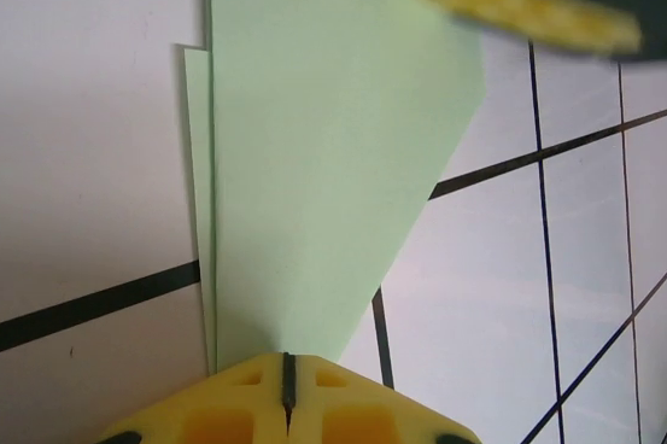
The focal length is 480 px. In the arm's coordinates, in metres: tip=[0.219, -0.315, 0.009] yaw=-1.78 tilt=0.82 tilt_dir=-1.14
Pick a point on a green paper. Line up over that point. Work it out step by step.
Green paper: at (195, 59)
Going straight down, the gripper lands at: (272, 373)
Offset right in the picture ≈ -0.018 m
Offset up in the picture ≈ 0.061 m
Picture right, in the arm's axes = (cos(yaw), sin(yaw)) = (cos(-1.78), sin(-1.78)) = (-0.208, -0.978)
Picture up, in the arm's axes = (-sin(yaw), cos(yaw)) = (0.978, -0.208)
Move = offset right × picture right + offset up × picture up = -0.018 × (-0.208, -0.978) + 0.061 × (0.978, -0.208) = (0.063, 0.005) m
New position = tip + move = (0.219, -0.315) + (0.063, 0.005) = (0.282, -0.310) m
Length of the move = √(0.063² + 0.005²) = 0.063 m
Lined up already (within 0.02 m)? 0.063 ≥ 0.02, so no
